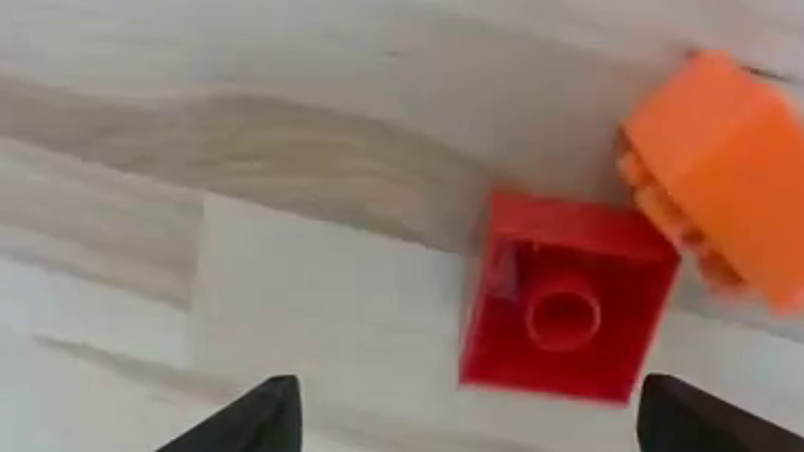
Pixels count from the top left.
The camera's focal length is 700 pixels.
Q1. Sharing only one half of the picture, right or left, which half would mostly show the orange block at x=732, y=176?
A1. right

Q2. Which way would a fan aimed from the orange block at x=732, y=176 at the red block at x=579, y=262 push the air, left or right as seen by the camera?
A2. left

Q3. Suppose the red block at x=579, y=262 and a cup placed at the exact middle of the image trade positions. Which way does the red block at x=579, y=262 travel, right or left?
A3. left

